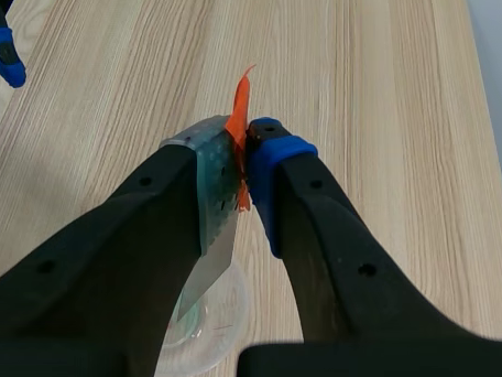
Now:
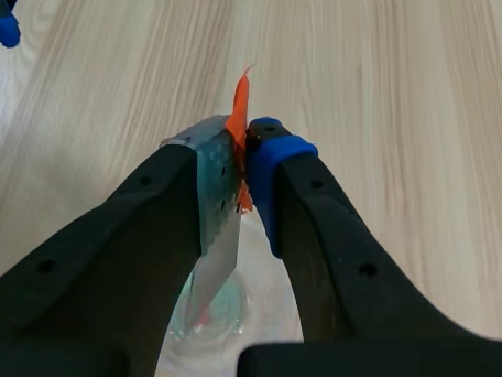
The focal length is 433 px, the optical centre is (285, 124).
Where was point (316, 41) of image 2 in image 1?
[280, 73]
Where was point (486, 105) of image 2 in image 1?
[427, 138]
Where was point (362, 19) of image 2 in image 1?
[323, 55]
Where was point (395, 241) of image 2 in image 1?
hidden
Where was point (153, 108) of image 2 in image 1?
[128, 129]
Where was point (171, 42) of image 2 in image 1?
[147, 68]
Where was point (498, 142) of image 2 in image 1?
[436, 172]
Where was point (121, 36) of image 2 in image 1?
[101, 60]
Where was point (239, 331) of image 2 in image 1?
[197, 336]
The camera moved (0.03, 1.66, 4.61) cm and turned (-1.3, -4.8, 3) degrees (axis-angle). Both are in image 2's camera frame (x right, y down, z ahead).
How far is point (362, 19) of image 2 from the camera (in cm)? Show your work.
In image 1: (323, 55)
Lens distortion: small
Corrected for the turn = (323, 55) rotated by (1.3, 4.8, -3) degrees = (356, 41)
Disparity in y = 41 - 19 = 22 px
Pixels from centre = 41 - 124 = -83 px
Depth = (focal length * move down - pixels from centre * move ahead) / disparity = (433 * 1.66 - (-83) * 4.61) / 22 = (718.78 - (-382.63)) / 22 = 1101.41 / 22 = 50.1 cm
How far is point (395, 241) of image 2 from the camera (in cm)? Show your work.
In image 1: hidden, so can't triangulate
Depth by eye ≈ 38.1 cm
